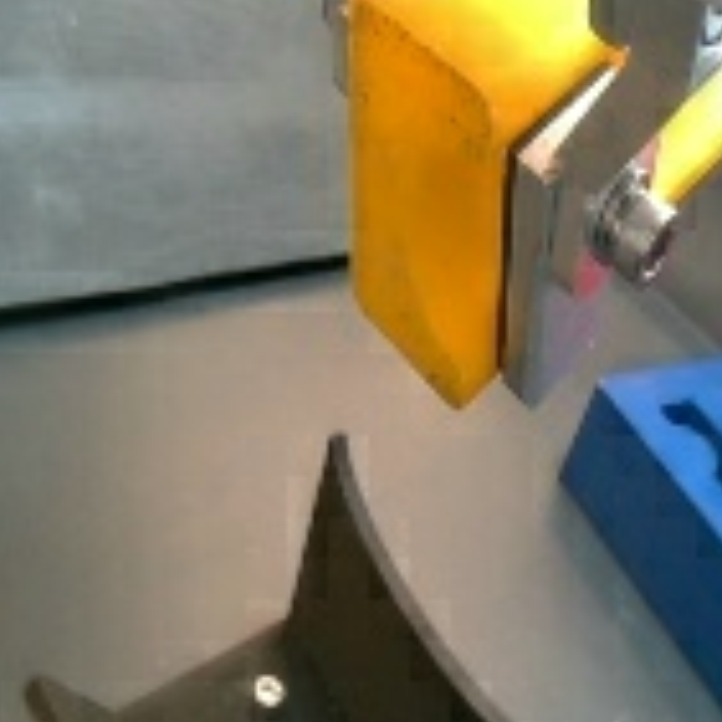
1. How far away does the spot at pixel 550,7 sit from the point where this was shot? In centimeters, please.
I'd estimate 12.2cm.
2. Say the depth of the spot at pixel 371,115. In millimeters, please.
I'd estimate 129mm.
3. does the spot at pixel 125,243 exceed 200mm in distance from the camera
Yep
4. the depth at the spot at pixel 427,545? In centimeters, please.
Somewhere near 36.4cm.
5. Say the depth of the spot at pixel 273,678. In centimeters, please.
Approximately 28.7cm.
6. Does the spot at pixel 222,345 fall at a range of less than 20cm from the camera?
Nope
